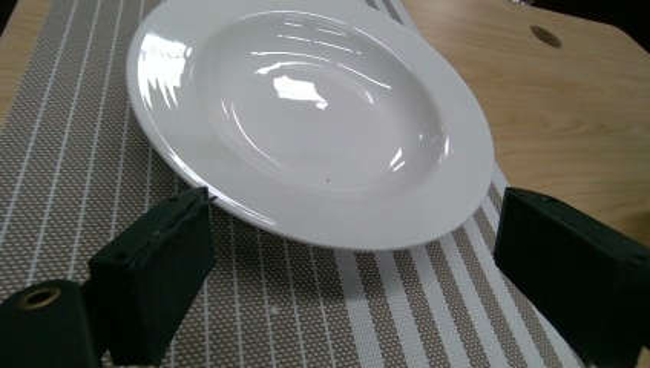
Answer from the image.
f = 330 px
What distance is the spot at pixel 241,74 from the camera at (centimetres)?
Approximately 20.5 cm

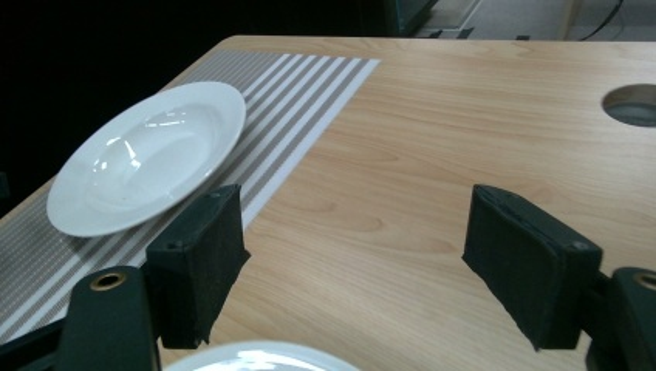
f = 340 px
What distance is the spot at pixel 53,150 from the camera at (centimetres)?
Approximately 88.3 cm

